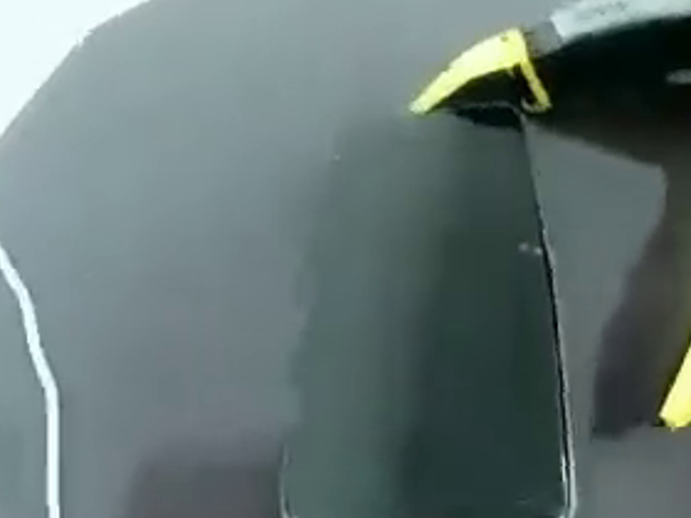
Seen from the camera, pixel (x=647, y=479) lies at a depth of eleven centimetres.
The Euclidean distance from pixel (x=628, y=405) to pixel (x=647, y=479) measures two centimetres.
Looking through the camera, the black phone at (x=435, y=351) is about fifteen centimetres away.
